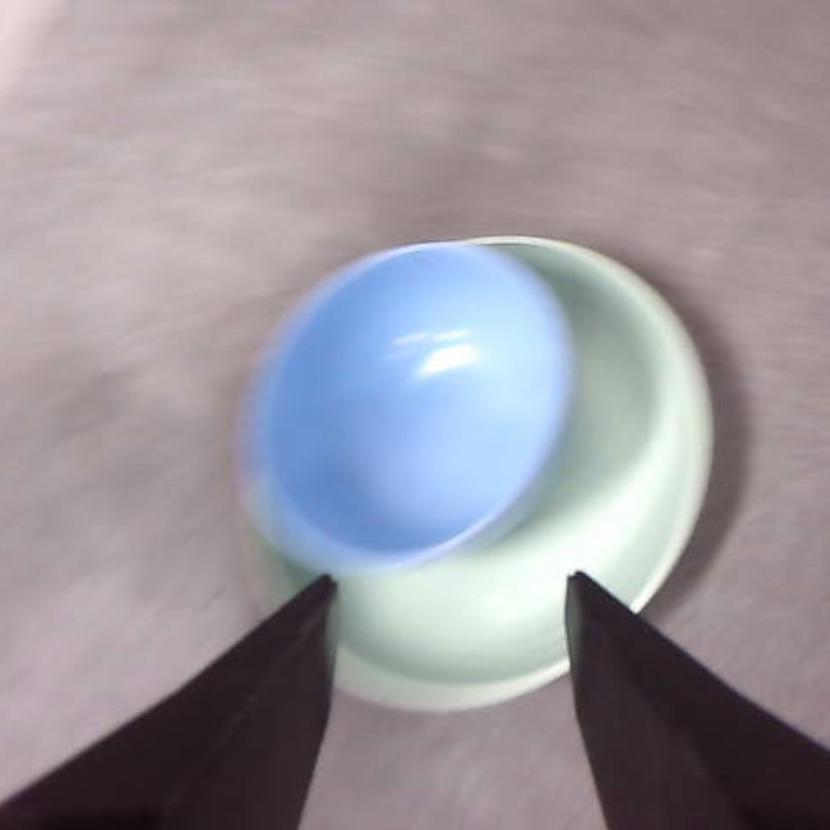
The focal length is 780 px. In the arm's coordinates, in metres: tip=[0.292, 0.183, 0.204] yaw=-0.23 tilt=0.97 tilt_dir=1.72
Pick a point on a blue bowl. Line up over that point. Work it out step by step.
Blue bowl: pixel (405, 415)
Going straight down, the gripper lands at: (701, 731)
Error right in the image ≈ -0.105 m
Error up in the image ≈ 0.133 m
Image right, in the arm's axes = (cos(yaw), sin(yaw)) = (cos(-0.23), sin(-0.23)) = (0.974, -0.228)
Image up, in the arm's axes = (-sin(yaw), cos(yaw)) = (0.228, 0.974)
Move = error right · image right + error up · image up = -0.105 · (0.974, -0.228) + 0.133 · (0.228, 0.974) = (-0.072, 0.153) m
Target = tip + move = (0.292, 0.183) + (-0.072, 0.153) = (0.220, 0.336) m
Distance to move = √((-0.072)² + 0.153²) = 0.169 m
Already lined up (within 0.02 m)? 0.169 ≥ 0.02, so no
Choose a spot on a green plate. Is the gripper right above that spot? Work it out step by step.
Green plate: pixel (462, 630)
Going straight down, the gripper lands at: (701, 731)
Error right in the image ≈ -0.084 m
Error up in the image ≈ 0.039 m
Image right, in the arm's axes = (cos(yaw), sin(yaw)) = (cos(-0.23), sin(-0.23)) = (0.974, -0.228)
Image up, in the arm's axes = (-sin(yaw), cos(yaw)) = (0.228, 0.974)
Move = error right · image right + error up · image up = -0.084 · (0.974, -0.228) + 0.039 · (0.228, 0.974) = (-0.073, 0.057) m
Target = tip + move = (0.292, 0.183) + (-0.073, 0.057) = (0.219, 0.240) m
Distance to move = √((-0.073)² + 0.057²) = 0.093 m
Lined up (within 0.02 m)? 0.093 ≥ 0.02, so no
